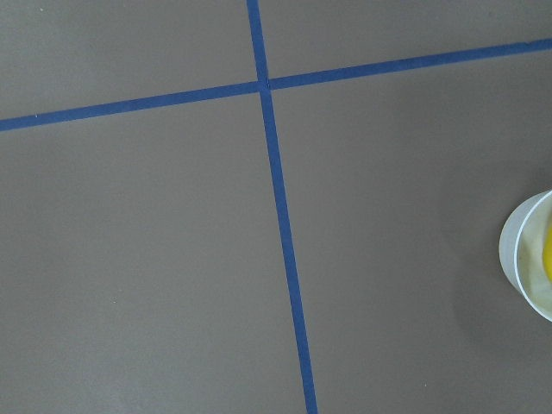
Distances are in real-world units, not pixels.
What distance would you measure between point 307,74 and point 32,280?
30.3 cm

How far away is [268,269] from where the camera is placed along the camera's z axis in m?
0.35

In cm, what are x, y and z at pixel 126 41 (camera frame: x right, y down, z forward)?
(-12.9, -14.4, 34.4)

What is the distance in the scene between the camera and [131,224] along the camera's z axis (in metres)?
0.35

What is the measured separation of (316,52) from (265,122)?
0.07 m

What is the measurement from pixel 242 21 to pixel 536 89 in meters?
0.26

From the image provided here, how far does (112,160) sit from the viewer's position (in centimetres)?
34.9

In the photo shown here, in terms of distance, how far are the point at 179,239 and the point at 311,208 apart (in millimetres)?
119

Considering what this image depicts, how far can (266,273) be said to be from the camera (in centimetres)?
35.5

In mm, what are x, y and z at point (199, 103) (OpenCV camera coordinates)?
(-66, -91, 347)

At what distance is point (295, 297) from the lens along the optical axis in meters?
0.36

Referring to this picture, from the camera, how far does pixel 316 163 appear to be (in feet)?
1.15

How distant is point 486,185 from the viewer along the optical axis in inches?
13.77

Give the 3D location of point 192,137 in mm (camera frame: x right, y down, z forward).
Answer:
(-73, -62, 348)

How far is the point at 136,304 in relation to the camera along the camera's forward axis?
0.36 m

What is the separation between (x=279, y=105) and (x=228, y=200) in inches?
3.66

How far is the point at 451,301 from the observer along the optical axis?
0.36 m
